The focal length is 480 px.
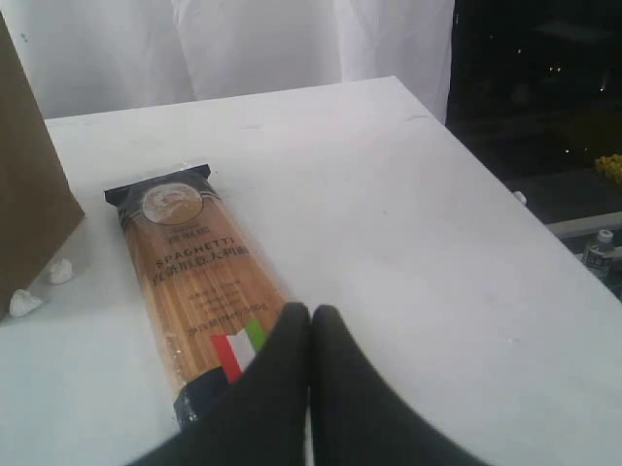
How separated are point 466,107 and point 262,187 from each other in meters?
2.009

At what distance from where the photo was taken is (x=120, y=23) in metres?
0.709

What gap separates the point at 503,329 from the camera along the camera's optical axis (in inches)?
12.66

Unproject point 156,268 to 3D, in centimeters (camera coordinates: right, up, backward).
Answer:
(-11.3, -4.1, -35.3)

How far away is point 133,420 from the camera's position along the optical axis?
0.932 feet

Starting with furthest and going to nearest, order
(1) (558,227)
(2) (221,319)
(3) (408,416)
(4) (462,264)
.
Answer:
(1) (558,227) → (4) (462,264) → (2) (221,319) → (3) (408,416)

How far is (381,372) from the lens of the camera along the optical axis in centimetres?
30.0

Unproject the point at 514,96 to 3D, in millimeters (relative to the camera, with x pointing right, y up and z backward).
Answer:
(971, 552, -2292)

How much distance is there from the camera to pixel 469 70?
86.35 inches

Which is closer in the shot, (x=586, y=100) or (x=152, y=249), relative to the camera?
(x=152, y=249)

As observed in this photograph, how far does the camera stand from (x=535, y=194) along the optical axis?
181.8 cm

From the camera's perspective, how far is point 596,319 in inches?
12.72

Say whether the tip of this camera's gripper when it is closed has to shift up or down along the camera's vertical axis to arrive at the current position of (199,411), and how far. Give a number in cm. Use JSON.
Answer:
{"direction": "down", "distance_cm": 7.6}

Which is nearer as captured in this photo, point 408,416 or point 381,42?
point 408,416

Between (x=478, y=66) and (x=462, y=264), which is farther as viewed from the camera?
(x=478, y=66)

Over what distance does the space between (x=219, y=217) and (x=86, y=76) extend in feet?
1.553

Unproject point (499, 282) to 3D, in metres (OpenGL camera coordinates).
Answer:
(0.140, -0.052, -0.358)

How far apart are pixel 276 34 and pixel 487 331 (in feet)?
1.967

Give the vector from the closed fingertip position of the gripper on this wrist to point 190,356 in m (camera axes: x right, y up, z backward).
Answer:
(-0.072, -0.055, -0.169)

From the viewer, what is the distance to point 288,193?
47.8cm

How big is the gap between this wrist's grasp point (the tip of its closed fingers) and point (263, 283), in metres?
0.224

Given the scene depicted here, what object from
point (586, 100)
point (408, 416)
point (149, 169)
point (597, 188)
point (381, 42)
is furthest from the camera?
point (586, 100)

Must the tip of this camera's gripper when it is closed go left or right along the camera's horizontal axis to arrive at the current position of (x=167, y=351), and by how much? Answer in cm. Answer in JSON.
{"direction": "left", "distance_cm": 8.9}

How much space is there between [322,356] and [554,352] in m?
0.269

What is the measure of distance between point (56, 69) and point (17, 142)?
41.6 centimetres

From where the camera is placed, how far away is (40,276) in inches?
15.57

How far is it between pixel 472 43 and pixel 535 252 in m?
1.989
